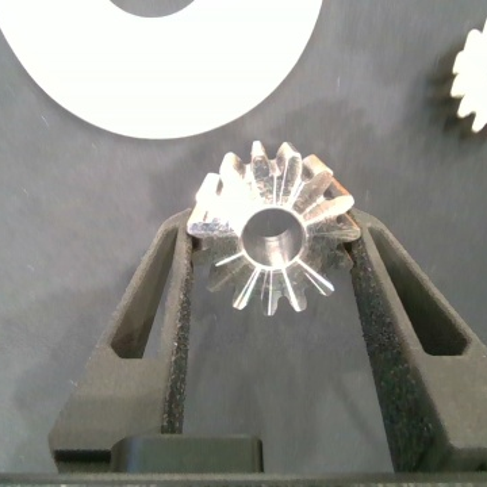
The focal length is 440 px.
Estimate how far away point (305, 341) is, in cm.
20.3
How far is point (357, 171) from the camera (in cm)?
18.9
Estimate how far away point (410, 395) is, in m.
0.08
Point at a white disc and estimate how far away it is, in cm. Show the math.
Position in the image: (157, 76)
Edge pixels: (26, 69), (290, 69)
Span in pixels = 290 - 26 = 264 px
True span ~ 11.0 cm
Distance = focal length * true span / span in pixels = 440 * 11.0 / 264 = 18.3 cm
